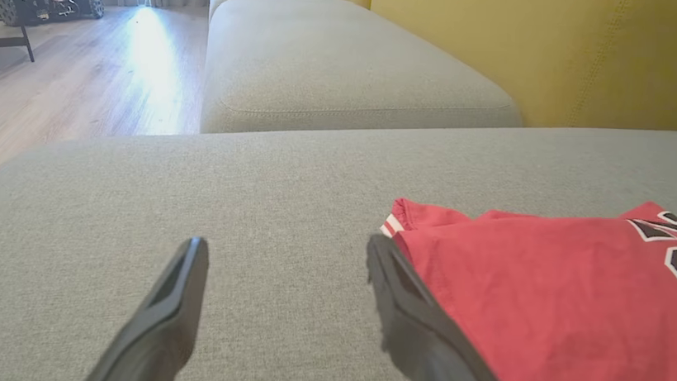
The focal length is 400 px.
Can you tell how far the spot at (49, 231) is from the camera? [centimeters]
28.6
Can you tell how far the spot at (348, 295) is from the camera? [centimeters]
25.8
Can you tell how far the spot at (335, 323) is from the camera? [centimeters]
23.9
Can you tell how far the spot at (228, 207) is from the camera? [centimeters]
32.4
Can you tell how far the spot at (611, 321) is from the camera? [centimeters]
21.7
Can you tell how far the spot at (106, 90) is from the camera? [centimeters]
157.6
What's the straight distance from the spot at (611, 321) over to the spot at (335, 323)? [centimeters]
14.2
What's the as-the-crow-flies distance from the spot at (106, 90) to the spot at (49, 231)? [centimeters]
155.2
